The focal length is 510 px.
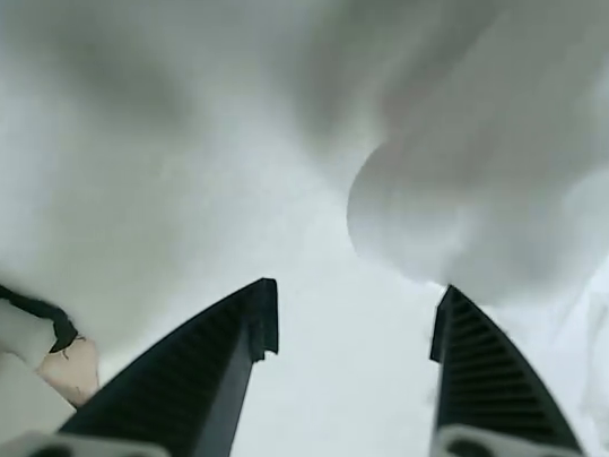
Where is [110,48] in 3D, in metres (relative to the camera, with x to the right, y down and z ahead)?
(-0.053, -0.049, 0.138)

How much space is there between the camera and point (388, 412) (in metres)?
0.197

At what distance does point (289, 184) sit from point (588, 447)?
16.1 centimetres

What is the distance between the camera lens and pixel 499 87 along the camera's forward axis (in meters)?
0.141

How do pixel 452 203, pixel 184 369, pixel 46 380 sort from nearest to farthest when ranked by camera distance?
pixel 184 369
pixel 452 203
pixel 46 380

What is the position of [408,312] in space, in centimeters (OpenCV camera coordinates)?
(3.6, 2.9, 17.6)

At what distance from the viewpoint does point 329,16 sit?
0.439ft

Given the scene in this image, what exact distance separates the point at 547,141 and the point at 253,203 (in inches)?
3.48

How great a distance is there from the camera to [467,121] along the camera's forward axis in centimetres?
14.6

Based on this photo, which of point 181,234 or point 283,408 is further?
point 283,408

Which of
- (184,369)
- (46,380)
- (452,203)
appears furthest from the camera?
(46,380)

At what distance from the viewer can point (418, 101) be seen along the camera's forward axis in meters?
0.143

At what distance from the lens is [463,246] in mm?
164

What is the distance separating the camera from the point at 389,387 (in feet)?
0.627

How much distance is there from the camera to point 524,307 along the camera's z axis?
0.174 meters

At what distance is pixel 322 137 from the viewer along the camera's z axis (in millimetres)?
149

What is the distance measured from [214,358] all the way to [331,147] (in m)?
0.074

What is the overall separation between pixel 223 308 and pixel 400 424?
11.3 centimetres

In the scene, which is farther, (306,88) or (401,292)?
(401,292)

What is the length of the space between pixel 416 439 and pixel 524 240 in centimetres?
9.3

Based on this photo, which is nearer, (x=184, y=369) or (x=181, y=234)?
(x=184, y=369)

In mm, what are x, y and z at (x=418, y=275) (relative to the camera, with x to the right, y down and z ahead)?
(38, 16, 169)

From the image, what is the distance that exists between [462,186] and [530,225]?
2.6 cm
